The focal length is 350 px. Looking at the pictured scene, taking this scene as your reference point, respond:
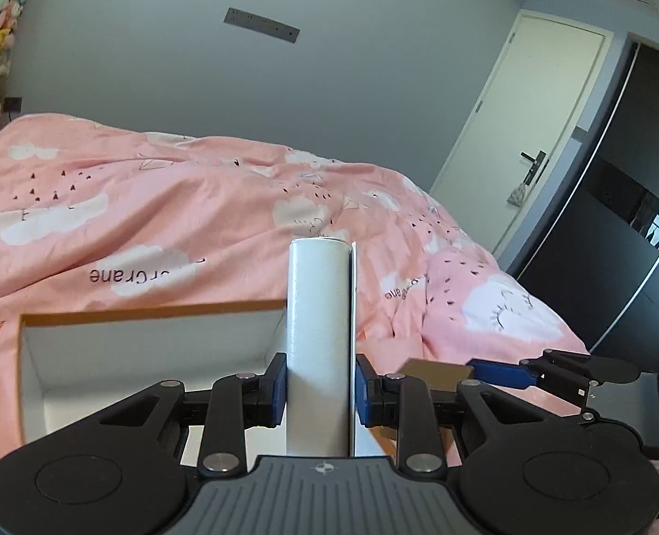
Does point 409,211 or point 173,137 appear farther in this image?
point 409,211

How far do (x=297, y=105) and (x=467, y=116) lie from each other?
1.351m

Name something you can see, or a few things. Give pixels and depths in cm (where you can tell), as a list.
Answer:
- door [531,123]: 188.2 cm
- gold box [436,373]
- tall white box [319,340]: 13.3 cm
- pink cloud-print duvet [184,220]: 49.4 cm
- open orange storage box [147,340]: 30.8 cm
- dark wardrobe [637,202]

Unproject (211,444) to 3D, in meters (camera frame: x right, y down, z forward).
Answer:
(-0.025, 0.038, 0.064)

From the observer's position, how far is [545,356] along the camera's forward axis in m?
0.229

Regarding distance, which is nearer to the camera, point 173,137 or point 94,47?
point 173,137

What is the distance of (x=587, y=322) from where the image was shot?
160.0 cm

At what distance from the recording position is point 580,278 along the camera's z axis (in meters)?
1.680

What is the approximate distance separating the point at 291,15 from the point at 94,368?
1.952 m

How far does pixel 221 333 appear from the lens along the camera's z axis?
0.364 m

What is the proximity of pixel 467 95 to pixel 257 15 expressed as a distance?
5.277 ft

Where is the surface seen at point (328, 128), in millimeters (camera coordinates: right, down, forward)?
(-3, -876, 2061)

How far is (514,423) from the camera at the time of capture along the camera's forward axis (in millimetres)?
76

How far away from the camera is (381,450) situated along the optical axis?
0.891 feet

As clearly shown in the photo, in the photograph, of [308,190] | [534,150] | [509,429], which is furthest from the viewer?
[534,150]

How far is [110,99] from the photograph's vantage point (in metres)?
1.421

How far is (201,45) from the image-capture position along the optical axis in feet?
4.805

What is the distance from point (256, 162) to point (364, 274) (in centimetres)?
49.6
